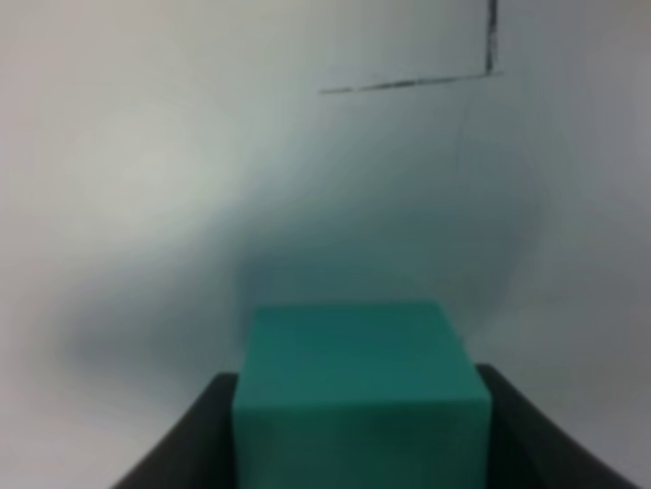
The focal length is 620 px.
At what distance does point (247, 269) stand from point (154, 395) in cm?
3.4

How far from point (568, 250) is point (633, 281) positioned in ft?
0.05

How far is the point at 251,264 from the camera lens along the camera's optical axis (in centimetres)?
13.0

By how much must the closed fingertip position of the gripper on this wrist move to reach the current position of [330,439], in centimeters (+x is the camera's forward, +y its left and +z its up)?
(-1.8, 0.2, -0.2)

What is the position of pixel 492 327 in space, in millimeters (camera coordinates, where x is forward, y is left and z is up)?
(136, -36, -18)

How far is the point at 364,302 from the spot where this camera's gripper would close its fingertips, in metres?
0.02

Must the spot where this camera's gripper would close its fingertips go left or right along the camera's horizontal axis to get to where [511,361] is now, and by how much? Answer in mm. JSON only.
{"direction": "right", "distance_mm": 38}

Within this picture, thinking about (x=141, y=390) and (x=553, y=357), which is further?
(x=553, y=357)

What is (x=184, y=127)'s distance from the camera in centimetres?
12.2

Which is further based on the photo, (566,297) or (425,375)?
(566,297)

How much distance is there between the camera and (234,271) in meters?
0.13

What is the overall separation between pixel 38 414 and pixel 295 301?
0.06 m

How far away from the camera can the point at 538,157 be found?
0.13 m

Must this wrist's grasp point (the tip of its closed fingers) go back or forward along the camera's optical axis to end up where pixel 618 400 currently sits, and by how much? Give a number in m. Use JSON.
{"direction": "forward", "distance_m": 0.022}

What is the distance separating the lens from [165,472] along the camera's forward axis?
0.09 m

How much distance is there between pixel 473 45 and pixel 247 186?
52 mm

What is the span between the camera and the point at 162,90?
0.12 m

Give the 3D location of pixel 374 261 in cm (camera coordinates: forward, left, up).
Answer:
(13.1, -1.0, -0.3)

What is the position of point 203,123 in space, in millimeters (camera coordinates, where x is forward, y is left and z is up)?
(123, 24, 24)

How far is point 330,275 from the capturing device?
5.17 inches

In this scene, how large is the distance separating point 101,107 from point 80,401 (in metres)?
0.06

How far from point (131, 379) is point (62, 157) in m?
0.05

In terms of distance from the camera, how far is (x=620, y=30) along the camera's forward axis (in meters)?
0.12

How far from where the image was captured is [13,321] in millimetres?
130

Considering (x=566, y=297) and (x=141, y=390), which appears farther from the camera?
(x=566, y=297)
